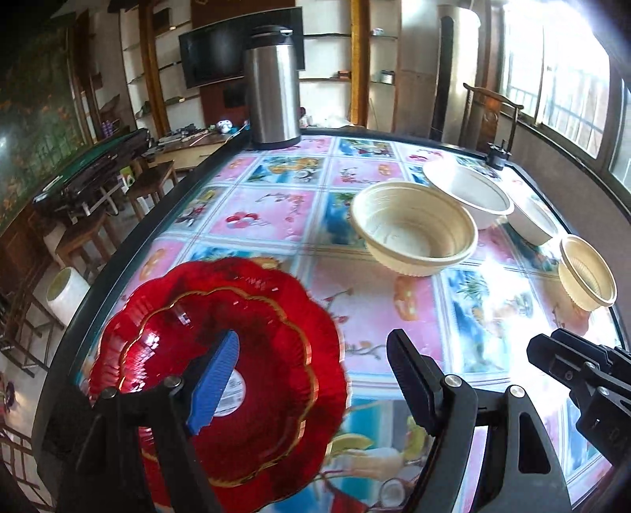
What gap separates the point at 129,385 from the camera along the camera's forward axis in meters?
0.140

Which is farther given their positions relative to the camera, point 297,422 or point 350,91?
point 350,91

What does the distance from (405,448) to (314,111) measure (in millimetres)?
2529

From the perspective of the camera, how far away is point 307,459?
10.3 cm

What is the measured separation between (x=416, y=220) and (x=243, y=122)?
8.200 feet

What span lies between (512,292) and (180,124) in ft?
10.278

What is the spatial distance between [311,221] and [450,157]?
1.486 ft

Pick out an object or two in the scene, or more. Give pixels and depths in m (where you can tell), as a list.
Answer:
- tall steel thermos (272, 87): 0.420 m
- white bucket (67, 288)
- small cream bowl (587, 272)
- large cream bowl (413, 233): 0.288 m

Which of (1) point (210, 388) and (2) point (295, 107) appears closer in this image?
(1) point (210, 388)

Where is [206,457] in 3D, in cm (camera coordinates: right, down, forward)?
(-7.8, 13.9, 12.5)

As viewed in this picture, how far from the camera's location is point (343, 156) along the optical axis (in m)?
0.471

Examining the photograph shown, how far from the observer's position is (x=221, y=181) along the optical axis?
40.0cm

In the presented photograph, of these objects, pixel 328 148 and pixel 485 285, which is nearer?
pixel 485 285

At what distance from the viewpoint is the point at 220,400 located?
0.522 ft

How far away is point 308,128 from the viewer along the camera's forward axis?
2.066 ft

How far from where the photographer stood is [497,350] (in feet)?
0.580

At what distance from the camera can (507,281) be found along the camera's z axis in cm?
23.1

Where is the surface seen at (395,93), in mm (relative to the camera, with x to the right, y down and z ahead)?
(729, -1532, 1657)
